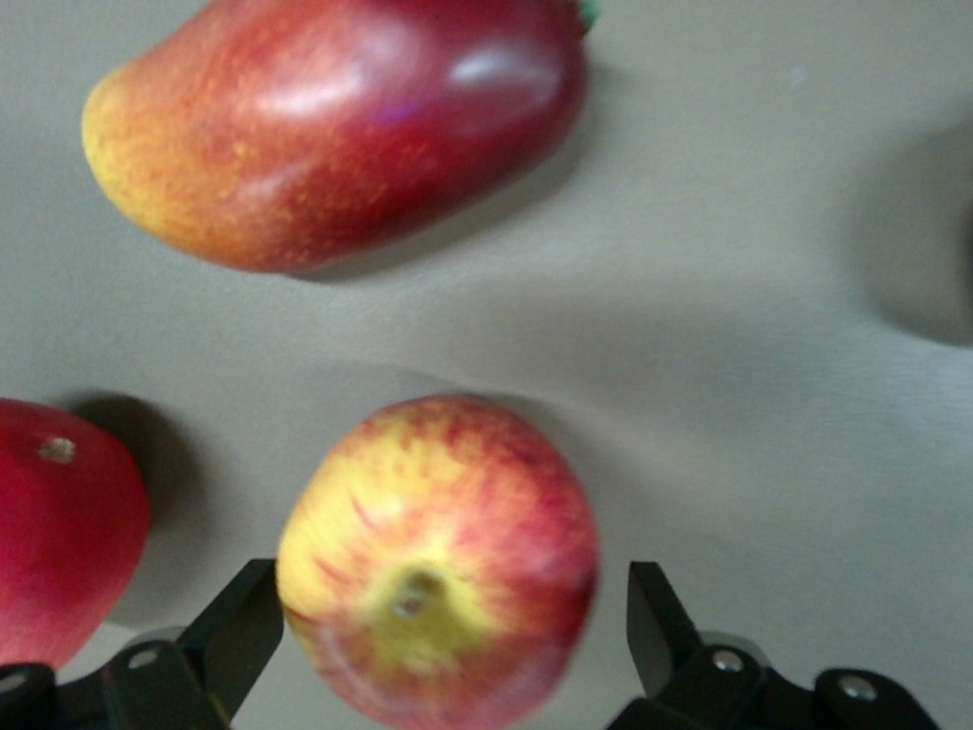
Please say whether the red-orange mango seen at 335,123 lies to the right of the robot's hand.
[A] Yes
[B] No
B
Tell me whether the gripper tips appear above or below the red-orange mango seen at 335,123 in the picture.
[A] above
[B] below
B
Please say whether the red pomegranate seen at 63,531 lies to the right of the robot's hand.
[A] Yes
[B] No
B
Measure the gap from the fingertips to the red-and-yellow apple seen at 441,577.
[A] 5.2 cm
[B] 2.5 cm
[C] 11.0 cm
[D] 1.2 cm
A
